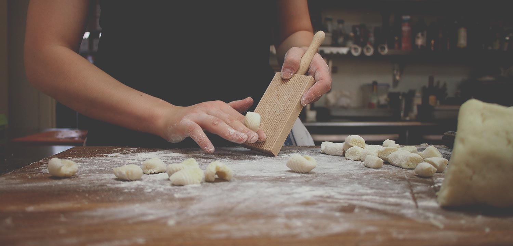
Query: Test: the ridged wooden paddle located at (284, 102) width greater than 5 cm? Write 1 for yes and 0 for no.
Result: 1
Query: Which of the ridged gnocchi piece located at (187, 177) and the ridged wooden paddle located at (284, 102) is the camera farther from?
Result: ridged wooden paddle
Query: Which is the longer object end to end, the ridged wooden paddle located at (284, 102) or the ridged gnocchi piece located at (187, 177)?
Result: ridged wooden paddle
